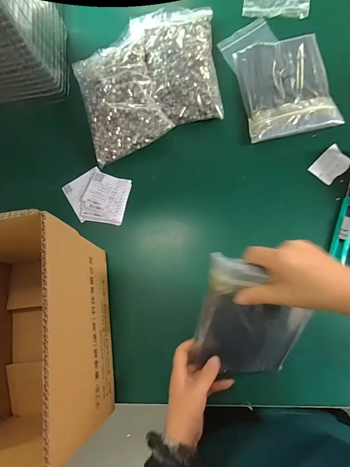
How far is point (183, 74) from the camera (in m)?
0.46
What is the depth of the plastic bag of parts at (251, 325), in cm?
34.1
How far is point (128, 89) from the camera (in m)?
0.46
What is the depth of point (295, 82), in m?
0.46
